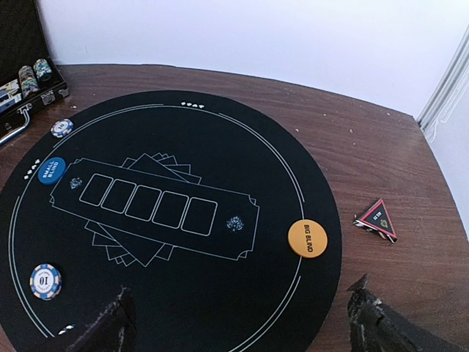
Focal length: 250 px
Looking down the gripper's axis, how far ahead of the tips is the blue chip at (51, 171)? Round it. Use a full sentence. Only counting the approach direction, the blue chip at (51, 171) is forward of the fingertip plane by 20 cm.
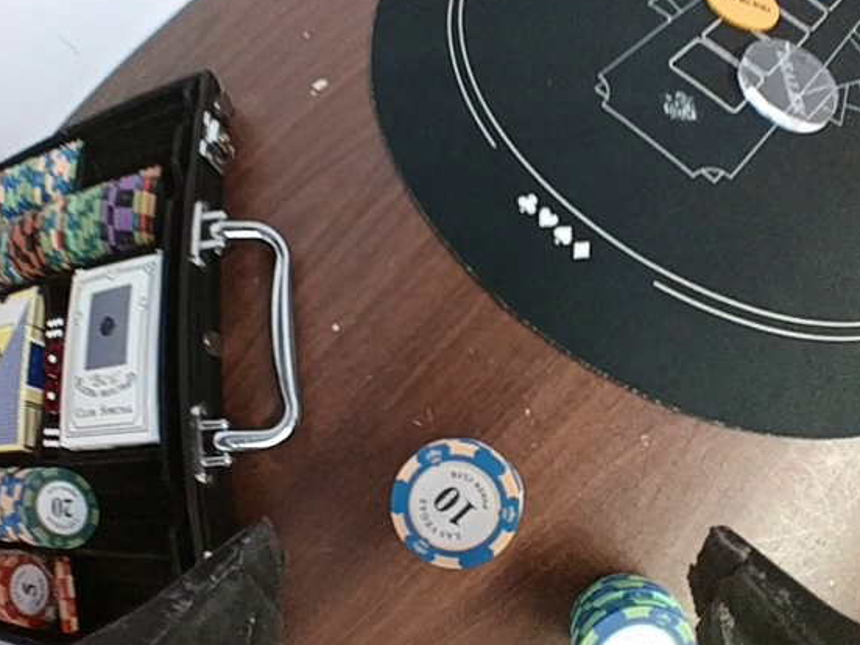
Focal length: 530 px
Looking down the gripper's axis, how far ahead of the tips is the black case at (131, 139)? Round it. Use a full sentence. Only counting the approach direction, the black case at (131, 139) is forward of the fingertip plane by 20 cm.
